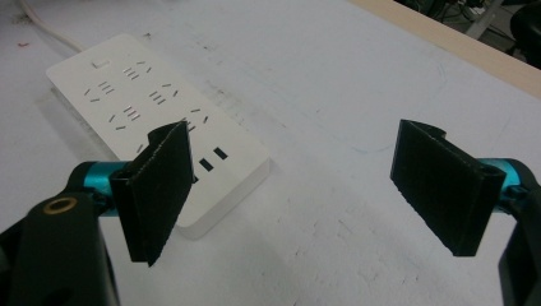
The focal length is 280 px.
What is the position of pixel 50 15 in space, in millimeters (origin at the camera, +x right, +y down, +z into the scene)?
(-274, -173, 344)

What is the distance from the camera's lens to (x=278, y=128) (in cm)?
26.2

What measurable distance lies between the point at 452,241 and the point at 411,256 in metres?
0.141

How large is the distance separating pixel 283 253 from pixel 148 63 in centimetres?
21.0

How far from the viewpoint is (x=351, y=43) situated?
1.079 feet

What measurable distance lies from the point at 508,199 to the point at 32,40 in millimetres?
443

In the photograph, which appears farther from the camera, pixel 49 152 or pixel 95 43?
pixel 95 43

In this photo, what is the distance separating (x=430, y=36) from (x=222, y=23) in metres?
0.257

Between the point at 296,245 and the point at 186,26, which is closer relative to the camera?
the point at 296,245

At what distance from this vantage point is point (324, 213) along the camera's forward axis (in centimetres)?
21.9

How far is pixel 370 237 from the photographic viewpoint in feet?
0.691

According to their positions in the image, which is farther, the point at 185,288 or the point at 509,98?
the point at 509,98

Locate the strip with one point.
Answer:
(158, 120)

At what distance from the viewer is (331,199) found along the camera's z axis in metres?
0.226

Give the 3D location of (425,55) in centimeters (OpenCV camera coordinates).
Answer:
(18.2, -11.5, 32.1)

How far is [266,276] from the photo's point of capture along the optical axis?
0.633 feet

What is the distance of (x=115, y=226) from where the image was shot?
0.678 ft

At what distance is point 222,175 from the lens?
19.8cm
